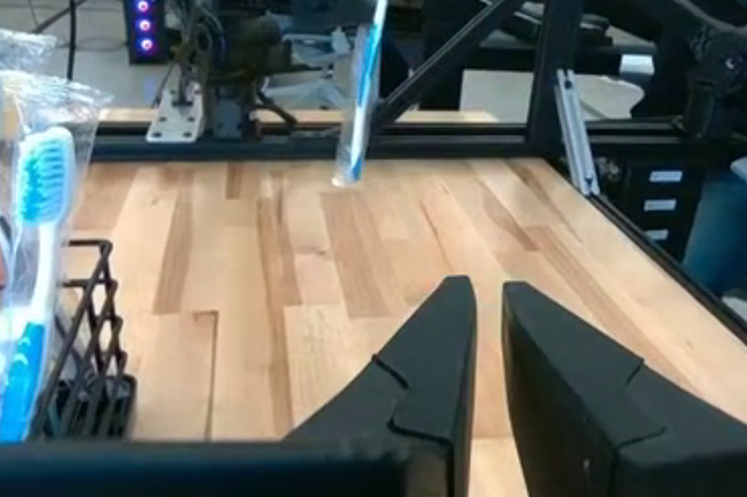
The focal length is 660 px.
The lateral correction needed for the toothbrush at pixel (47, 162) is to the left.
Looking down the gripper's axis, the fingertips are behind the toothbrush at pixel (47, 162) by 0.097 m.
